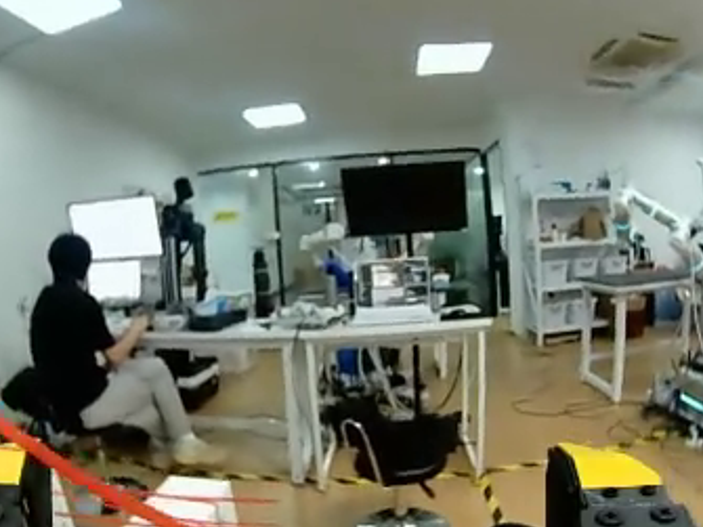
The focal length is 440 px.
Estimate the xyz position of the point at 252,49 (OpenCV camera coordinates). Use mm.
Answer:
(-716, -1631, 3027)

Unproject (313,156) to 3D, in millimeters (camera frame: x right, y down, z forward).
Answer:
(-485, -1415, 5728)

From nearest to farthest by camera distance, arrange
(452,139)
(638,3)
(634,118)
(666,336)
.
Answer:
(638,3), (666,336), (634,118), (452,139)

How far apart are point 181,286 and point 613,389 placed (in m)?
3.19

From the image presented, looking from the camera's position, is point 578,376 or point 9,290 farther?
point 578,376

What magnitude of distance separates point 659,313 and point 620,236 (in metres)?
2.71

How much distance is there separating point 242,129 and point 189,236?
7.613 ft

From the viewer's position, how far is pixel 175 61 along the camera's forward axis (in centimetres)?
305.1

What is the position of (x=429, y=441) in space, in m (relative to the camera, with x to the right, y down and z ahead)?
(0.282, 0.620, 1.448)

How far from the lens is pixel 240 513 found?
164.2 centimetres

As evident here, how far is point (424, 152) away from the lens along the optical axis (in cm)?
574.8

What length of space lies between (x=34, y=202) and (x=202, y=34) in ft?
5.97

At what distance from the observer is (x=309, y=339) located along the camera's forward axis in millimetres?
1783

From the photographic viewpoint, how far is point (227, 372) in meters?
3.86

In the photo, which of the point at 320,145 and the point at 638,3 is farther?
the point at 320,145

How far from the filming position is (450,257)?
5797 millimetres

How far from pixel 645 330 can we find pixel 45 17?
5.94m

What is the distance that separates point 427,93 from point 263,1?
2285 mm

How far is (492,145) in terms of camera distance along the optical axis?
5.36 m

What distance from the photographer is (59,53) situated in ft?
8.03

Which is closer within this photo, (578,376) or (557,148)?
(578,376)

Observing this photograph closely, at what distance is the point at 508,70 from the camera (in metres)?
3.64

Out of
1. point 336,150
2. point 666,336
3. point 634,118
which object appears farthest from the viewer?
point 336,150
